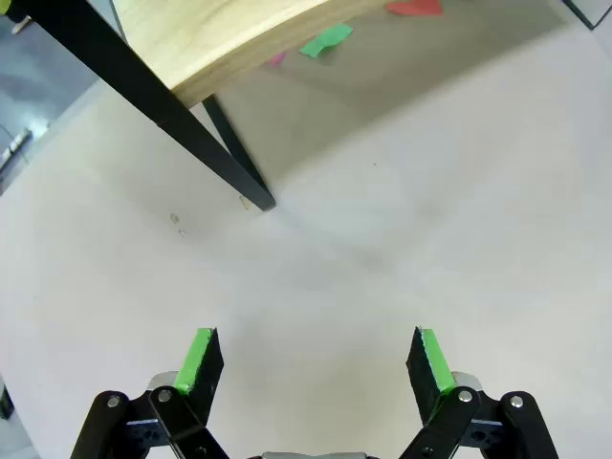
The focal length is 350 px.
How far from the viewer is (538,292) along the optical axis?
0.22 m

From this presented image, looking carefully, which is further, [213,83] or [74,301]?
[74,301]

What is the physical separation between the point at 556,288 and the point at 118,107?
1.358 feet

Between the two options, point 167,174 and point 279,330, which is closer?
point 279,330

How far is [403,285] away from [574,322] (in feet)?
0.49

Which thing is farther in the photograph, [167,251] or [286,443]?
[167,251]

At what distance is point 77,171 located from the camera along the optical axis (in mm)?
280

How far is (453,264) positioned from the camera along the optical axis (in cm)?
23.2

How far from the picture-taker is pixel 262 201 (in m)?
0.23

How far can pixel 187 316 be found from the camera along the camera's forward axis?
9.79 inches

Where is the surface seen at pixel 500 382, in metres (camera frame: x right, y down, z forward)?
(0.141, 0.110, 0.216)

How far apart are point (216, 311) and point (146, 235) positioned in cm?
8.6

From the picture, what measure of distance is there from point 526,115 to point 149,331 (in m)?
0.35

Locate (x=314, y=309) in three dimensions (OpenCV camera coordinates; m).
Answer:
(0.003, 0.051, 0.239)

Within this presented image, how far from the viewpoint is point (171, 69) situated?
9.4 cm

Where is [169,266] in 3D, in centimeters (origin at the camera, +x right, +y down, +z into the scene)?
(-11.0, 2.4, 25.5)

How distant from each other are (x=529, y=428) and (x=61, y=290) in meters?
0.35

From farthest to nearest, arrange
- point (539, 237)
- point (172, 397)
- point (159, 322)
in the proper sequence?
1. point (159, 322)
2. point (539, 237)
3. point (172, 397)

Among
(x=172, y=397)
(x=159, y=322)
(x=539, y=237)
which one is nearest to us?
(x=172, y=397)

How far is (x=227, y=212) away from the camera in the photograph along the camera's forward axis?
255 mm

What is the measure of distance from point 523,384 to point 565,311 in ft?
0.22

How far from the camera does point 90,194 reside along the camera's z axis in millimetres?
274

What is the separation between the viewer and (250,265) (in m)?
0.25
